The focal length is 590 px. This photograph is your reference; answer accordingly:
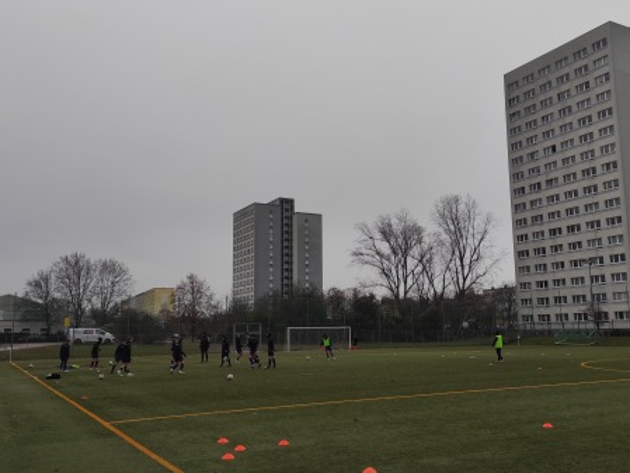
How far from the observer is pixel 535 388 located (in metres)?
17.4

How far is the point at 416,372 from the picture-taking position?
24.7 metres

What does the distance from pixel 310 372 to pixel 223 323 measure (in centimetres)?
3795

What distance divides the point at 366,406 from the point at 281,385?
678 centimetres

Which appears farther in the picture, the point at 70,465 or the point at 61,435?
the point at 61,435

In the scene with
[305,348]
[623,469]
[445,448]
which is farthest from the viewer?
[305,348]

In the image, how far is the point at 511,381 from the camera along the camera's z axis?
19929 mm

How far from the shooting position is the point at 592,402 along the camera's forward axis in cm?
1405

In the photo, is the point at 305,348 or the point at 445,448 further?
the point at 305,348

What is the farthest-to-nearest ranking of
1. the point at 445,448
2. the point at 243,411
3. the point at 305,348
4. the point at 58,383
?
1. the point at 305,348
2. the point at 58,383
3. the point at 243,411
4. the point at 445,448

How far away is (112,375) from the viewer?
27.1 metres

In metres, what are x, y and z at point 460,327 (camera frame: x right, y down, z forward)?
(18.05, 11.31, 71.78)

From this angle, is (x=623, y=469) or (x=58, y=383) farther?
(x=58, y=383)

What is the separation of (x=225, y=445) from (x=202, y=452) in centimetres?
56

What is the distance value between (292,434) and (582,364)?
71.3 ft

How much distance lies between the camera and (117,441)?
10.4m

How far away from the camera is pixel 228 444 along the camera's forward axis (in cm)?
985

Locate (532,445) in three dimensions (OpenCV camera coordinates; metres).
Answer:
(3.42, 3.29, 9.09)

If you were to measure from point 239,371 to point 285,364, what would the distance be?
5.79m

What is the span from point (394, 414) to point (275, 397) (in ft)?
16.2

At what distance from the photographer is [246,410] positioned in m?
14.1

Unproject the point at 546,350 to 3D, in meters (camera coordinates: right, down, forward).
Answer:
(18.98, 9.34, 47.36)

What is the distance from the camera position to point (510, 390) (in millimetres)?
16809
